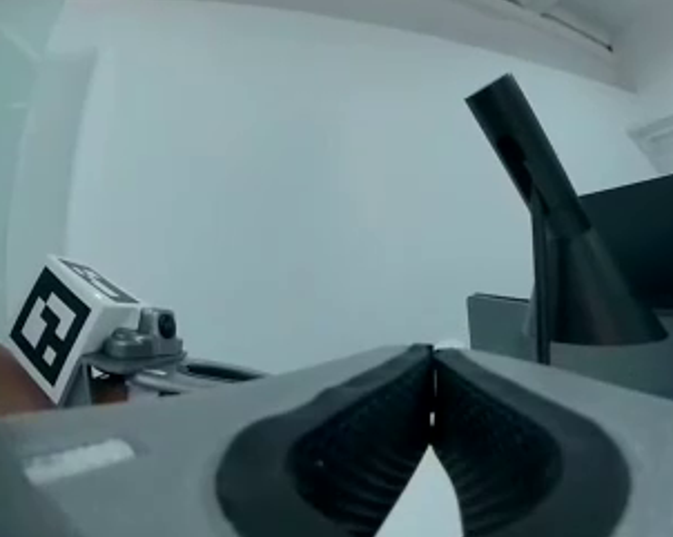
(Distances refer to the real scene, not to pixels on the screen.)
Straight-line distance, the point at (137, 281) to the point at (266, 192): 71.6 cm.
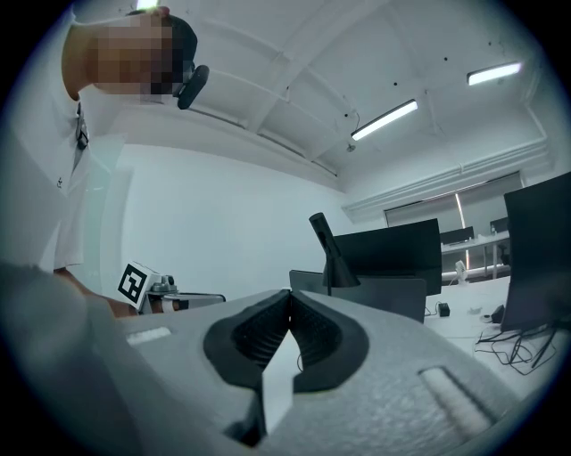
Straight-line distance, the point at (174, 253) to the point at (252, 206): 112.8 cm.
